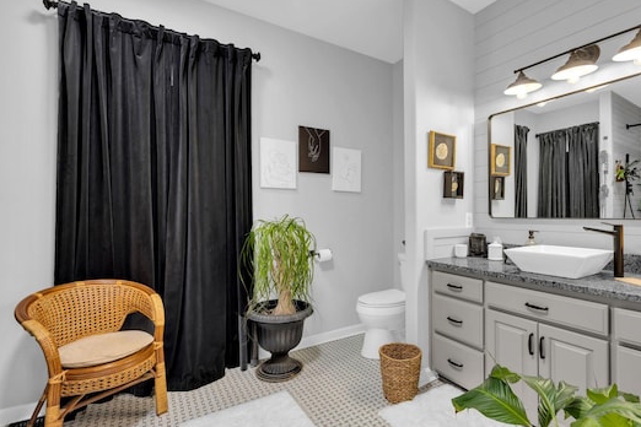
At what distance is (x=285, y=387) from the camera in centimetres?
224

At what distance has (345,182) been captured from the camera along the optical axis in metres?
3.10

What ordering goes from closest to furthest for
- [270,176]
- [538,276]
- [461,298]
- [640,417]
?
1. [640,417]
2. [538,276]
3. [461,298]
4. [270,176]

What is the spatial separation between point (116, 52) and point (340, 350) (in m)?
2.70

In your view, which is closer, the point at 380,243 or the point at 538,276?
the point at 538,276

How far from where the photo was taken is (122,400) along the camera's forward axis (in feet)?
6.92

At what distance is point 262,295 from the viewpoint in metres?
2.35

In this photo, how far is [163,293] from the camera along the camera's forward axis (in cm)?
225

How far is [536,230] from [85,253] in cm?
288

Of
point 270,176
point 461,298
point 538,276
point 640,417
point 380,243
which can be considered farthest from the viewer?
point 380,243

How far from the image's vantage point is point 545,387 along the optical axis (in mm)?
786

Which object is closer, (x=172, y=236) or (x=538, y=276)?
(x=538, y=276)

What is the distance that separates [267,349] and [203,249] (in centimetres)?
82

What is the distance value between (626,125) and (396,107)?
6.43 ft

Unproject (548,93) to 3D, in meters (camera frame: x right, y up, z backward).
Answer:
(1.53, 0.80, -2.16)

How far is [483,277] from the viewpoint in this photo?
1.97 m

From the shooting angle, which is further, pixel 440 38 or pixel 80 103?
pixel 440 38

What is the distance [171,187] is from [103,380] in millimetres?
1176

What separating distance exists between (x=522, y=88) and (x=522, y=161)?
49 centimetres

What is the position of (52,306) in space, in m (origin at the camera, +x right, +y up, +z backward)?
(-1.47, -0.51, -1.87)

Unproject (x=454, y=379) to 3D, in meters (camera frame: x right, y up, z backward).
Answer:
(0.89, -1.09, -2.17)

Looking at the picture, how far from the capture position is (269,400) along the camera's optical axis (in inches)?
81.6

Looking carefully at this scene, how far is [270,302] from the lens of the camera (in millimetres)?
2572
